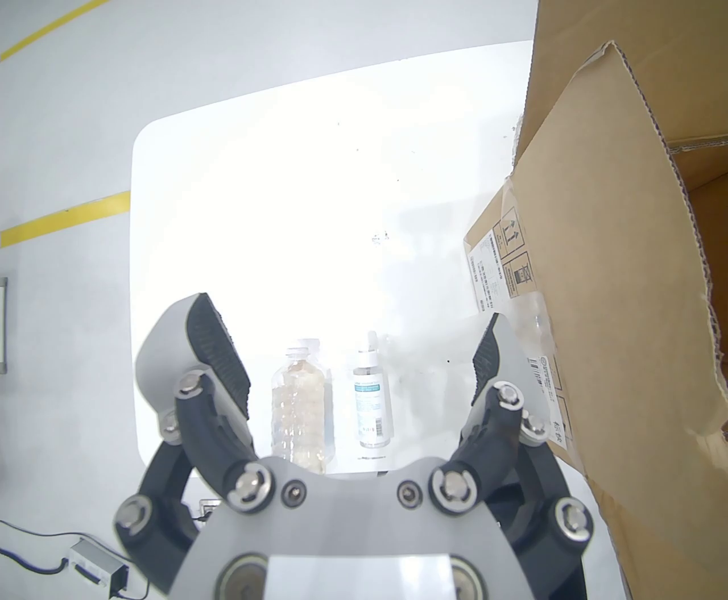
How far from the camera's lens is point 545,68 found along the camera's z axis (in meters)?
0.155

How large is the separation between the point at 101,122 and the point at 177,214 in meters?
1.450

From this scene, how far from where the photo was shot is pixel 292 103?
0.414 m

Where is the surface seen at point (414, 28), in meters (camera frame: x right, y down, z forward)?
(0.262, -1.177, 1.090)

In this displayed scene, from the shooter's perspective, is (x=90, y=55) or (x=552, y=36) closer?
(x=552, y=36)

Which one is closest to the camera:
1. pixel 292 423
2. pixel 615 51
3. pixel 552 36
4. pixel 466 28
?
pixel 615 51

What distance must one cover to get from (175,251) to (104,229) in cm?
114.8

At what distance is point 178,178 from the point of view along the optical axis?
1.412 ft

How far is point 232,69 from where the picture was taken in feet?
3.833

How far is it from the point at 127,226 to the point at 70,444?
3.237 feet

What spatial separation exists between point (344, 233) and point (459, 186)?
6.77 inches

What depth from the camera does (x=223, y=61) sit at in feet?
3.867

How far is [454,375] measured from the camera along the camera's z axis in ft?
1.161

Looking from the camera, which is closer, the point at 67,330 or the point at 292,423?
the point at 292,423

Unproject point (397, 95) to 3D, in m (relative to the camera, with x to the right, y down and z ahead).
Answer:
(0.065, -0.310, 0.393)

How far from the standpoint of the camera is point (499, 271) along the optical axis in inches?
10.24

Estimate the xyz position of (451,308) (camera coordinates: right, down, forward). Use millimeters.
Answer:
(130, 7, 362)

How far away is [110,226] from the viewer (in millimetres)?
1158

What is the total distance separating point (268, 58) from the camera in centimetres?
115.4

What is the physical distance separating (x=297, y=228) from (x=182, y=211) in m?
0.197

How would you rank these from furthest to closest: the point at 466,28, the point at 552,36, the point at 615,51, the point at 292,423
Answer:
the point at 466,28
the point at 292,423
the point at 552,36
the point at 615,51

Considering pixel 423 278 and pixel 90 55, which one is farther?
pixel 90 55

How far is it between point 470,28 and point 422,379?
4.931 feet
